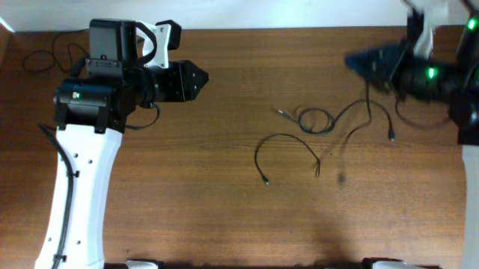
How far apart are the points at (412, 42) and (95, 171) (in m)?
0.436
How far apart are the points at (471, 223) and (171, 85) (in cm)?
45.4
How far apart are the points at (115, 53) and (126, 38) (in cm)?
3.2
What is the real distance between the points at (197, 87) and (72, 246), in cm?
31.9
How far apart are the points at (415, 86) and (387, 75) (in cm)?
4.4
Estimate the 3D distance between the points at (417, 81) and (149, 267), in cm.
55.9
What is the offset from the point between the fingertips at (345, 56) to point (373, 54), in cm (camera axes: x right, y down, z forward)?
3.4, 0.3, -2.6
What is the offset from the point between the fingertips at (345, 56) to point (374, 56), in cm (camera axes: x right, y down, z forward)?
3.9, 0.4, -1.8
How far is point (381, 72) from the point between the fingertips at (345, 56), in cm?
9.6
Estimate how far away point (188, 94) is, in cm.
57.2
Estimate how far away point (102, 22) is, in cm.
44.4
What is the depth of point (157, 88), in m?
0.536
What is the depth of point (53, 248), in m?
0.390
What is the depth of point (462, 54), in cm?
41.6
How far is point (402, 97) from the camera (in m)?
0.519
